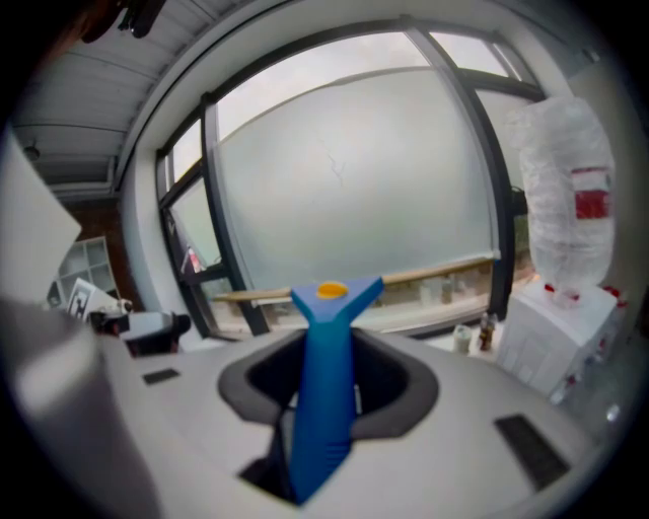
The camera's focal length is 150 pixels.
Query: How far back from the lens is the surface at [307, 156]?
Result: That's 75.8cm.
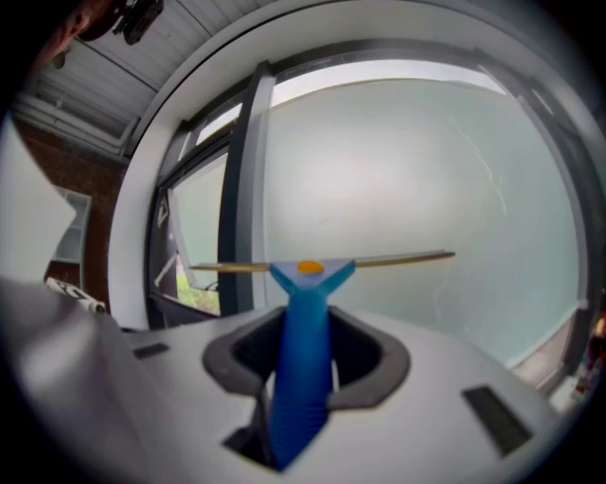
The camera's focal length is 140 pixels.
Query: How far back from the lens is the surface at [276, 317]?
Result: That's 8.3cm.
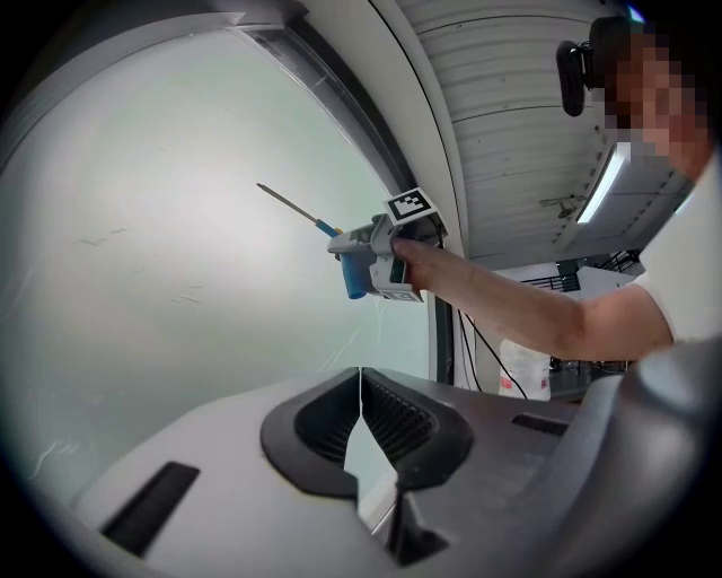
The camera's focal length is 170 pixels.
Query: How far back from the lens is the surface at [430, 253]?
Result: That's 22.1cm.
